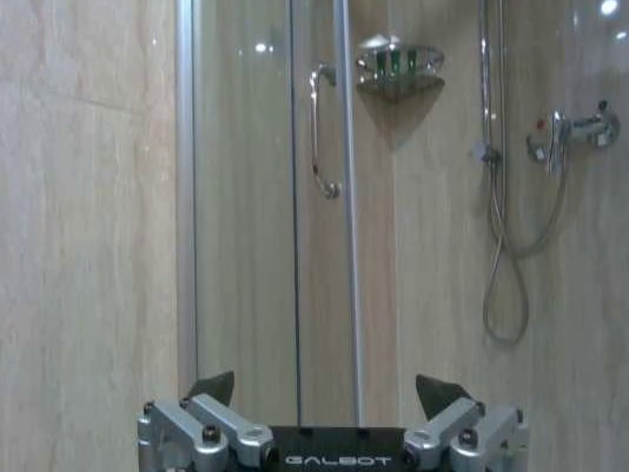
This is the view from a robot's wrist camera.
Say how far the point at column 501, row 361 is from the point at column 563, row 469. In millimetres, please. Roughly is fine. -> about 258 millimeters
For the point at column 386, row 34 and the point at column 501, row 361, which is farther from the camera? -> the point at column 386, row 34
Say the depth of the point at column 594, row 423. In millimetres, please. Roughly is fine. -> about 1012 millimeters
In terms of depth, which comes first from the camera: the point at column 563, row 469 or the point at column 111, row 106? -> the point at column 111, row 106
